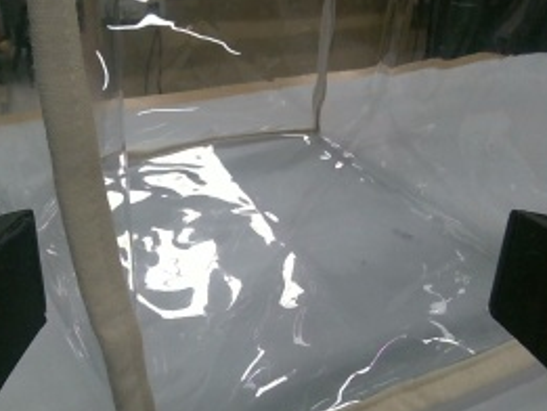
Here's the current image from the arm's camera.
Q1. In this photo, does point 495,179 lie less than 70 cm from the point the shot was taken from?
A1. yes

